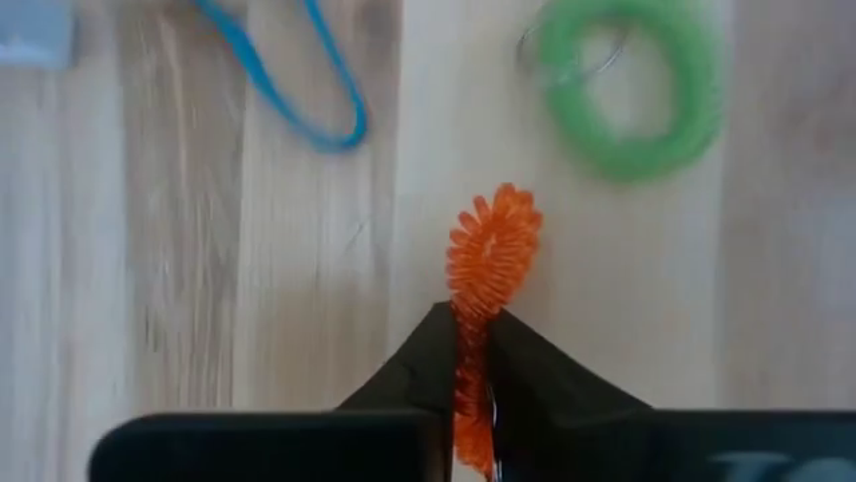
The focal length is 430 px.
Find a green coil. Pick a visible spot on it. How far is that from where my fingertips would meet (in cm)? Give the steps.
Where the fingertips would meet: at (471, 321), depth ~ 11.0 cm
Green coil: at (629, 158), depth ~ 11.3 cm
Forward = object depth - fingertip depth = 11.3 - 11.0 = 0.3 cm
Right of the fingertips ~ 4.2 cm
Down from the fingertips ~ -4.2 cm
Distance = sqrt(forward**2 + right**2 + down**2) = sqrt(0.3**2 + 4.2**2 + (-4.2)**2) = 5.9 cm
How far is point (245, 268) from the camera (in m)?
0.119
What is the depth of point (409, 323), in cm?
11.7
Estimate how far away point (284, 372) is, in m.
0.119
